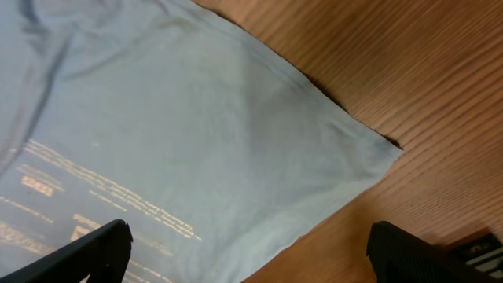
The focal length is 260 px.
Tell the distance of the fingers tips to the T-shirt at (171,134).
21.4 centimetres
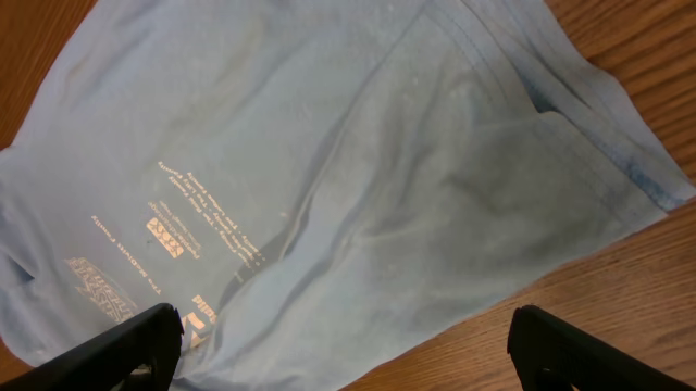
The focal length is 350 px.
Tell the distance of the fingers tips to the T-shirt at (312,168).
16.1 centimetres
